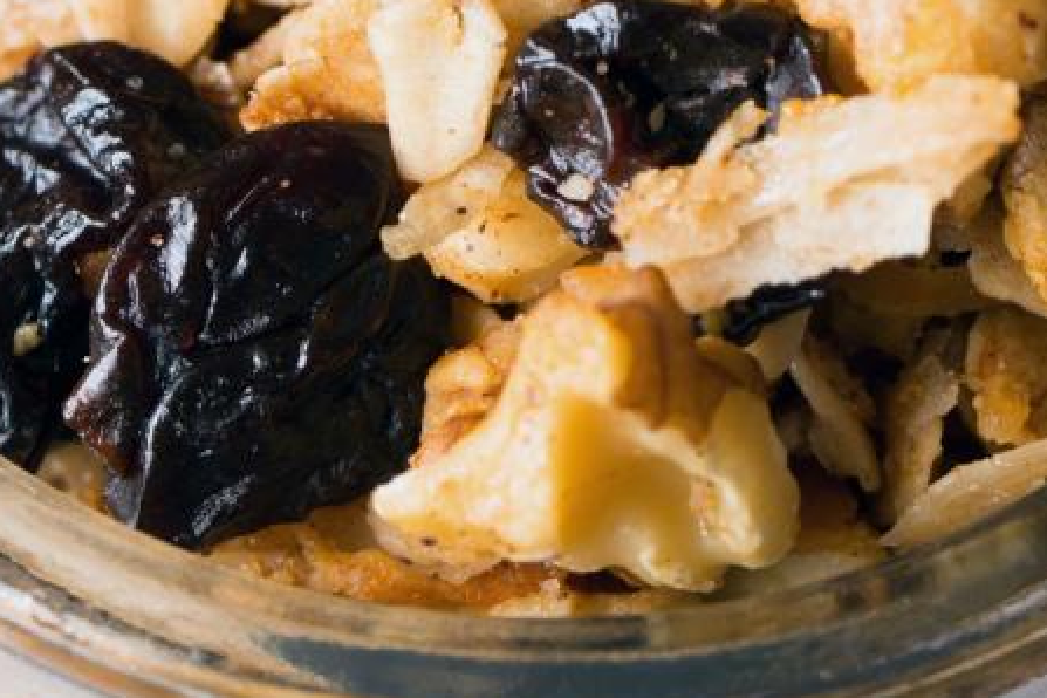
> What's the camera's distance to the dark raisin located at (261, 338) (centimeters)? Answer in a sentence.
The camera is separated from the dark raisin located at (261, 338) by 21.4 centimetres.
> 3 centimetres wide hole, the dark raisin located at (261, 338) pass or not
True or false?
True
